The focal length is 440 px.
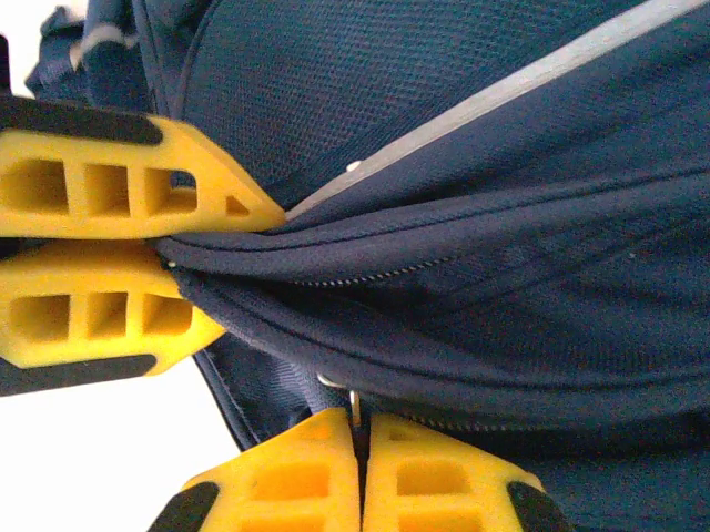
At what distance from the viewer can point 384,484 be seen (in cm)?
6.3

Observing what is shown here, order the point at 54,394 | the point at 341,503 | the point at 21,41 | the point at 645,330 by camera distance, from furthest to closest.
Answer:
the point at 21,41
the point at 54,394
the point at 645,330
the point at 341,503

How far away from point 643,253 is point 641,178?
15mm

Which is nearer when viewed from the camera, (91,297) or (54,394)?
(91,297)

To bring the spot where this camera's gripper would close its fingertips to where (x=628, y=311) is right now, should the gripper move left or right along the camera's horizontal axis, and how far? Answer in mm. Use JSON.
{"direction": "right", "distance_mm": 51}

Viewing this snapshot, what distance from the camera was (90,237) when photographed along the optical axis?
8.8cm

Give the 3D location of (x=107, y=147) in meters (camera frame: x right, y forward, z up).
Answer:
(-0.048, 0.083, 0.024)

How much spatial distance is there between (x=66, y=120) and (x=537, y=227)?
0.088m

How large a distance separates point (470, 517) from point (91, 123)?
0.093 meters

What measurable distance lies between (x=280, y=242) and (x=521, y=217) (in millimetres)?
47

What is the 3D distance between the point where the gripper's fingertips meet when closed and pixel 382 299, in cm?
3.0

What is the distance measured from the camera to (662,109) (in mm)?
84

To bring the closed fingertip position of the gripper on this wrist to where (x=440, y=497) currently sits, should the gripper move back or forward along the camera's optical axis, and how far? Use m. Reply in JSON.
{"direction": "back", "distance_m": 0.033}

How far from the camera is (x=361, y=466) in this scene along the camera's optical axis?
0.235ft

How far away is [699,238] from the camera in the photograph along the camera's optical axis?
3.06 inches

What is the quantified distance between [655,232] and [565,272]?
0.055 feet

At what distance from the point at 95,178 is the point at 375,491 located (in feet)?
0.253

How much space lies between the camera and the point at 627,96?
84mm

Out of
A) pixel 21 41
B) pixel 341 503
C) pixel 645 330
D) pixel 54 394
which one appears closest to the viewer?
pixel 341 503

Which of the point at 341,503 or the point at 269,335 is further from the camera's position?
the point at 269,335

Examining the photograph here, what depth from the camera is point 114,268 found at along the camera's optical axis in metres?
0.093

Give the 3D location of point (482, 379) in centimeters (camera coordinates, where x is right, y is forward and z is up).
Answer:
(2.2, 7.4, -1.9)

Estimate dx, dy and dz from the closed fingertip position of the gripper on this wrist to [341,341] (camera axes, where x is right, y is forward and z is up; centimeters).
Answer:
(-0.3, -1.5, 2.3)

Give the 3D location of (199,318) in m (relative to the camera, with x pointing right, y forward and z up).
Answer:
(-0.036, 0.102, -0.011)

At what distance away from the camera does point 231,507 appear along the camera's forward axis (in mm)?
58

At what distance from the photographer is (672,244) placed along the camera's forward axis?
7.9 centimetres

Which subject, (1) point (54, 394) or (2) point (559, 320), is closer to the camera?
(2) point (559, 320)
